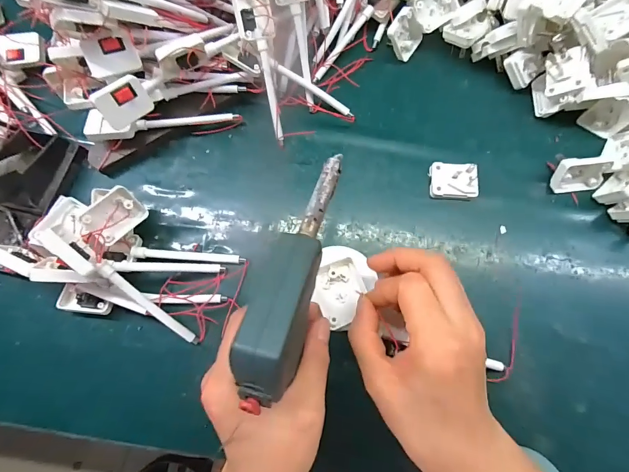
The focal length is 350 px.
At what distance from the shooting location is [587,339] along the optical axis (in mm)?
329

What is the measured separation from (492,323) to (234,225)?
0.27m

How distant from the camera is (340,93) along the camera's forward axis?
39.9 cm

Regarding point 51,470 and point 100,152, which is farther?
point 51,470

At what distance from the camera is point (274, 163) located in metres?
0.38

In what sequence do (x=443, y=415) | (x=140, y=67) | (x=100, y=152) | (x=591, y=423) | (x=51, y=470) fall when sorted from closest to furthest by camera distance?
(x=443, y=415)
(x=591, y=423)
(x=140, y=67)
(x=100, y=152)
(x=51, y=470)

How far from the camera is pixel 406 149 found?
385 millimetres

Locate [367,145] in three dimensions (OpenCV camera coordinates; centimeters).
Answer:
(6.1, -10.4, 38.7)

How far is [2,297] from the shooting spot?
366 mm

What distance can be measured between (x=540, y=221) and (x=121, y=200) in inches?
16.44

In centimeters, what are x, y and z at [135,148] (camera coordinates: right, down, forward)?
(-19.7, -9.9, 38.6)

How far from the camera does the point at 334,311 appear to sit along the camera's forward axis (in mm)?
273

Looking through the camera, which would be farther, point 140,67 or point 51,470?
point 51,470

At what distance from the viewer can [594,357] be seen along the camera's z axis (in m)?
0.33

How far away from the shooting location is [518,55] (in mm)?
365

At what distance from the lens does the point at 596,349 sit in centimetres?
32.6

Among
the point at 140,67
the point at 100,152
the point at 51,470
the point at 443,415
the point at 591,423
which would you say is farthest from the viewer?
the point at 51,470

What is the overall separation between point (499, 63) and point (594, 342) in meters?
0.31

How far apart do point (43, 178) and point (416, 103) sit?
41.5cm

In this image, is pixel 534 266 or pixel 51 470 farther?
pixel 51 470

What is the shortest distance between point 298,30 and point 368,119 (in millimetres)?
121

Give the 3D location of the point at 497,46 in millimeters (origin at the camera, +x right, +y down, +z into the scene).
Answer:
(201, -208, 366)

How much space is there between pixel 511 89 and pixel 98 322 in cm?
51.1
